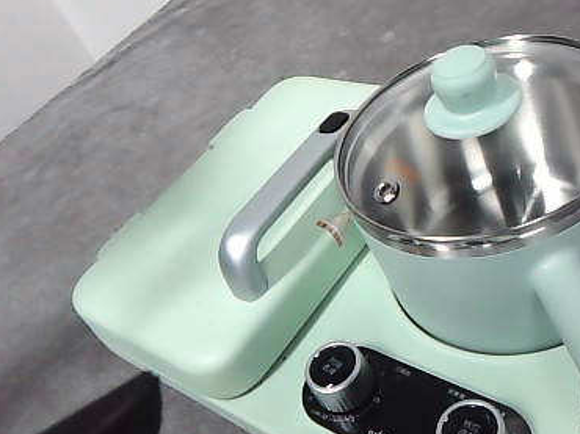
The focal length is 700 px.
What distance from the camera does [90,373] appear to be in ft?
1.84

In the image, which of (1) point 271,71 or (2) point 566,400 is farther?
(1) point 271,71

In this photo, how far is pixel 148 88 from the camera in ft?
2.83

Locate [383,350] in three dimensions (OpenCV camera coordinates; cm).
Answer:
(5.2, 7.5, 39.3)

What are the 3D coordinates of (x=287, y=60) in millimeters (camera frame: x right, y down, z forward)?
(-2, -172, 780)

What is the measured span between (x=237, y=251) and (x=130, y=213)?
0.31 m

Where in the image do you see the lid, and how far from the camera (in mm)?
[485,149], 338 mm

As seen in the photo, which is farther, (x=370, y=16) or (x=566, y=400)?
(x=370, y=16)

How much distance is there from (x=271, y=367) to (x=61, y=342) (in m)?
0.25

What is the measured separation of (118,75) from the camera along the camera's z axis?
0.92 m

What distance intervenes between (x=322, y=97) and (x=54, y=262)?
315 millimetres

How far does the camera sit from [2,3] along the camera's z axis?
57.34 inches

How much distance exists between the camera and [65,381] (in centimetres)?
56.5

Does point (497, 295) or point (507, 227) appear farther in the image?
point (497, 295)

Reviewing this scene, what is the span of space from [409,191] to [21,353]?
399 millimetres

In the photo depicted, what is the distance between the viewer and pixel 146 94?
2.799 feet

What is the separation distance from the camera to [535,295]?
0.32 meters

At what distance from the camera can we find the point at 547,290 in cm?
30.4
